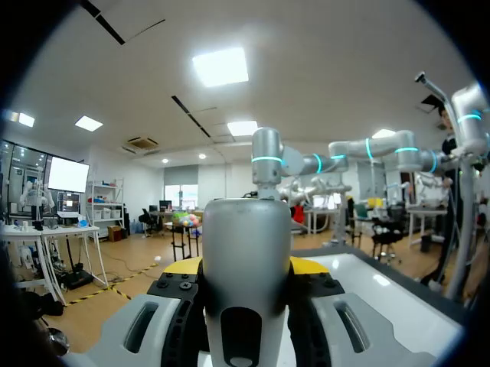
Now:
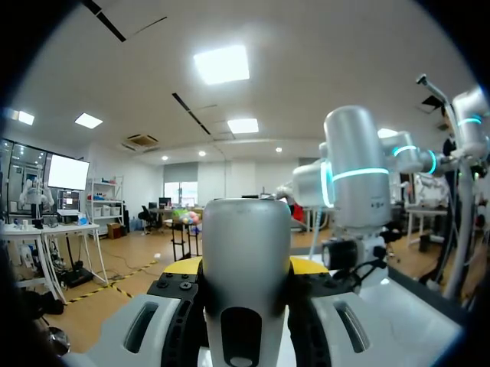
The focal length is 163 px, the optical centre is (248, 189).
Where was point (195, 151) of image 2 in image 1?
[195, 154]
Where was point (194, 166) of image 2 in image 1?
[194, 169]
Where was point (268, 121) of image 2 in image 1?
[267, 123]
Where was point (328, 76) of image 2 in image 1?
[327, 77]
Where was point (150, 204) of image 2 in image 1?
[150, 207]
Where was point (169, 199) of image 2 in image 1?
[170, 202]
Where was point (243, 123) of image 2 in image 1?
[242, 125]
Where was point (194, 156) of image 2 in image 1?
[194, 159]
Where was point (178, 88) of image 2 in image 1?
[177, 90]
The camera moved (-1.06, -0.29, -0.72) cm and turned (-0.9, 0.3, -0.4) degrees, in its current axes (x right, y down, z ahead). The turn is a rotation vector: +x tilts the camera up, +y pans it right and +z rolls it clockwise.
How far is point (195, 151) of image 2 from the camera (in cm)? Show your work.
In image 1: (195, 154)
Lens distortion: small
Without the rotation = (195, 154) rotated by (0.9, -0.3, 0.4) degrees = (194, 151)
Parallax in x = 194 - 195 = -1 px, too small to triangulate
Depth: about 451.5 cm
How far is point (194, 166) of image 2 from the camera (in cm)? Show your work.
In image 1: (194, 169)
Lens distortion: small
Without the rotation = (194, 169) rotated by (0.9, -0.3, 0.4) degrees = (193, 166)
Parallax in x = 193 - 194 = -1 px, too small to triangulate
Depth: about 521.2 cm
